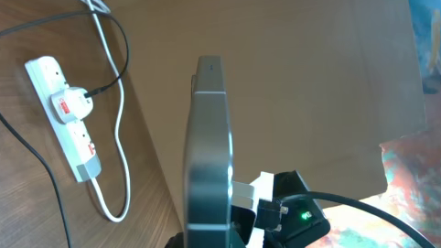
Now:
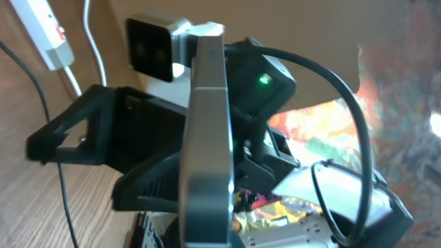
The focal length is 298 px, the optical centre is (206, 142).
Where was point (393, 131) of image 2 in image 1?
[440, 223]
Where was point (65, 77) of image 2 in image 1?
[91, 187]
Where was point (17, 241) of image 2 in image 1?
out of view
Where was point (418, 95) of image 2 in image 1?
out of view
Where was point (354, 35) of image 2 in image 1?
[373, 135]
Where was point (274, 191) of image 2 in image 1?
out of view
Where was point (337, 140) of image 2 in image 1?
[375, 232]
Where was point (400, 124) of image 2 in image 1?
out of view
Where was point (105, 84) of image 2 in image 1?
[129, 188]
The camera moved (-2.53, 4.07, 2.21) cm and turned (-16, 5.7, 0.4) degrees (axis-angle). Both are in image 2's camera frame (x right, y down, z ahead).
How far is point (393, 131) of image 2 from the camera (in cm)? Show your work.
Same point in image 1: (440, 223)
Lens distortion: small
Corrected for the turn = (440, 223) rotated by (16, -5.7, -0.4) degrees = (389, 134)
Disparity in x = 389 - 393 = -4 px, too small to triangulate
Depth by eye ≈ 264.4 cm
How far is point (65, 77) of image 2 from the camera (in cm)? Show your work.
Same point in image 1: (91, 187)
Lens distortion: small
Corrected for the turn = (91, 187) rotated by (16, -5.7, -0.4) degrees = (56, 104)
Disparity in y = 104 - 77 = 27 px
Pixels from centre = 104 - 142 = -38 px
Depth = (focal length · move down - pixels from centre · move ahead) / disparity = (298 · 4.07 - (-38) · 2.21) / 27 = (1212.86 - (-83.98)) / 27 = 1296.84 / 27 = 48.0 cm
